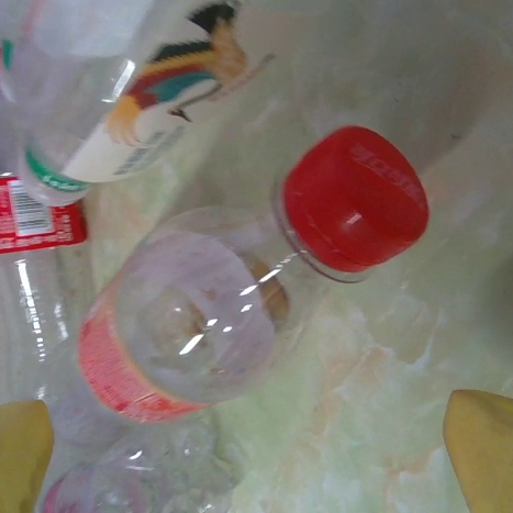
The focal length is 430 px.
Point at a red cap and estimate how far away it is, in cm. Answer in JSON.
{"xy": [357, 208], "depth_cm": 8.2}
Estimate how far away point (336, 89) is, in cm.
13.0
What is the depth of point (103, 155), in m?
0.159
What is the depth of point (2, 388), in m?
0.350
